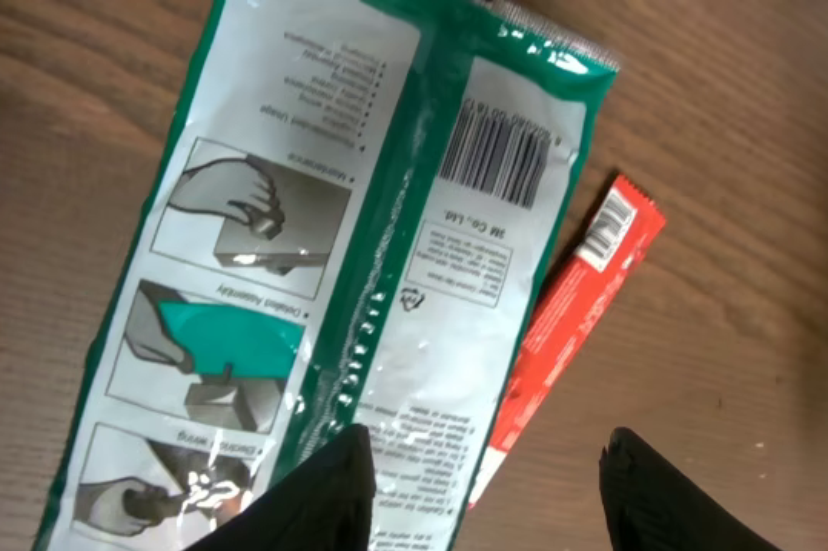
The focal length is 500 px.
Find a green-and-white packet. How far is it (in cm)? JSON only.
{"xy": [343, 263], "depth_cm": 16.8}
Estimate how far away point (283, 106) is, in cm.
15.9
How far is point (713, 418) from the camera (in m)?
0.250
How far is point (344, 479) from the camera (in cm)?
8.1
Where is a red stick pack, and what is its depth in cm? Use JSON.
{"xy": [573, 321], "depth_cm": 20.8}
